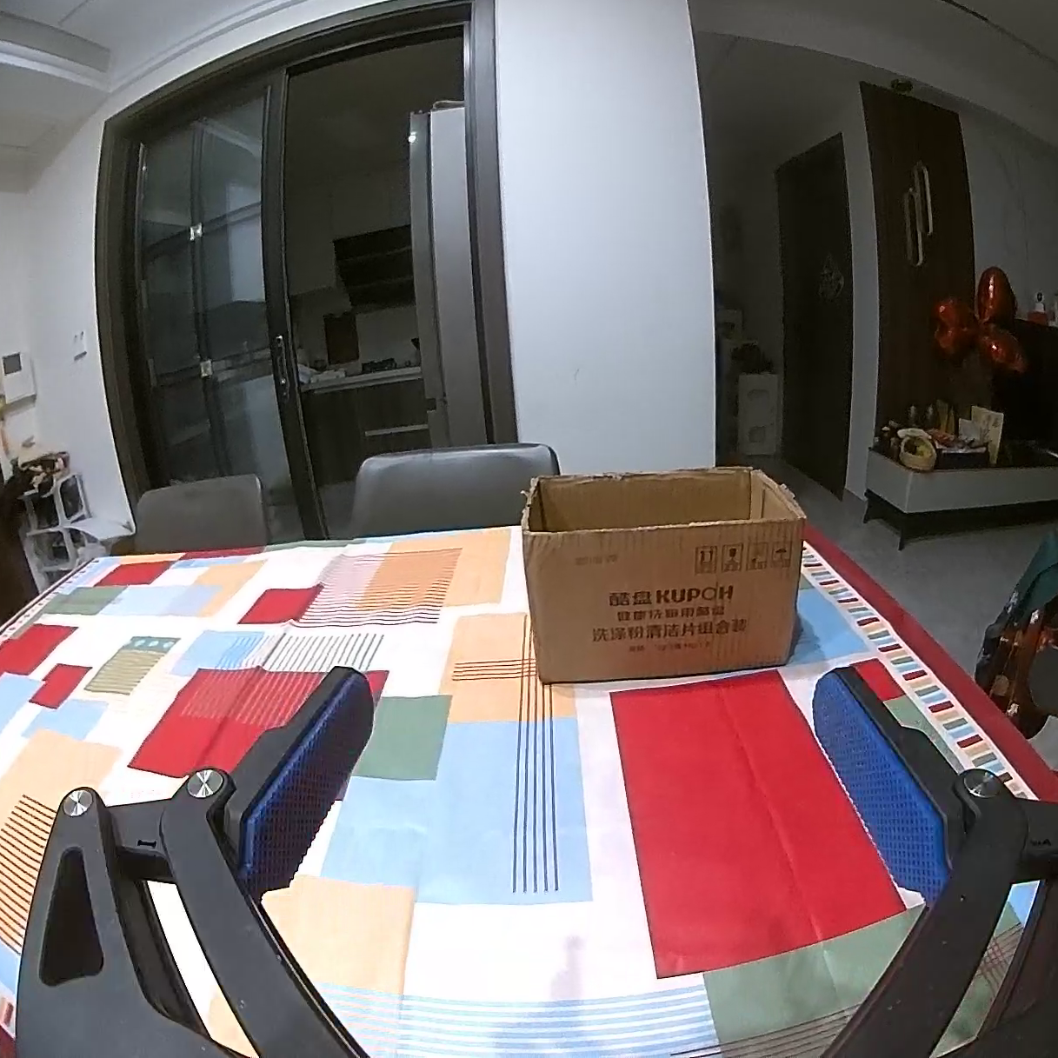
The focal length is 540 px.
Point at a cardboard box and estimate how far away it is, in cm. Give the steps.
Position in the image: (649, 573)
Edge pixels: (527, 581), (800, 567)
Size in the image = sqrt((800 - 527)**2 + (581 - 567)**2) = 273 px
True size ~ 22.6 cm
Depth = focal length * true size / size in the image = 540 * 22.6 / 273 = 44.7 cm
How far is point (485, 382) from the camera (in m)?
1.51
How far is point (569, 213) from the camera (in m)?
1.31
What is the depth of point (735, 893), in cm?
25.9
